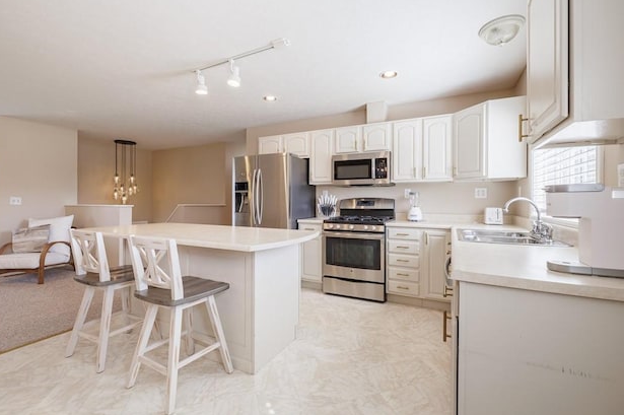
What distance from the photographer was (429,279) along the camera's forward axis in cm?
303

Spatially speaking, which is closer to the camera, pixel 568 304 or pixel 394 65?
pixel 568 304

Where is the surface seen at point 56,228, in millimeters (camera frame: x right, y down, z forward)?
(-3865, 320, 4405)

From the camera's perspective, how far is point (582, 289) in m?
0.85

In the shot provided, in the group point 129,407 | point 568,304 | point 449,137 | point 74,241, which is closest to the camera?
point 568,304

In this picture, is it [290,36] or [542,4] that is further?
[290,36]

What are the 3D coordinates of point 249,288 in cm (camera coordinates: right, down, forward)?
(-41, 53, 190)

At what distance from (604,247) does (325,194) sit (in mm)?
3403

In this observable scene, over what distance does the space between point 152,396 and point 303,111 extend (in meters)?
3.56

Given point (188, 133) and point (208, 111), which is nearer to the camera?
point (208, 111)

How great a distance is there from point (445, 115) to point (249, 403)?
10.7 feet

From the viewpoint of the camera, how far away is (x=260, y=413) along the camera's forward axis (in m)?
1.54

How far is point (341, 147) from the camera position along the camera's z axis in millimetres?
3797

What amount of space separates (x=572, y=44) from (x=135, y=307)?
322 cm

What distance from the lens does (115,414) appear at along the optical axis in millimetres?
1524

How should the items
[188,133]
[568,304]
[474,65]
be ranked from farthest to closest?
[188,133] → [474,65] → [568,304]

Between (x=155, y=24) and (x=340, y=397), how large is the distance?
9.20ft

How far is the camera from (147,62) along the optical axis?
106 inches

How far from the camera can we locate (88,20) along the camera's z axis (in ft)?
6.80

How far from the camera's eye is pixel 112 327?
2552mm

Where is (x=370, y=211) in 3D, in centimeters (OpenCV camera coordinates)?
(80, 5, 389)

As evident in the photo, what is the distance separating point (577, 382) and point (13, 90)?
5.39 m

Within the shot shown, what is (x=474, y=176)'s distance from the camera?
113 inches
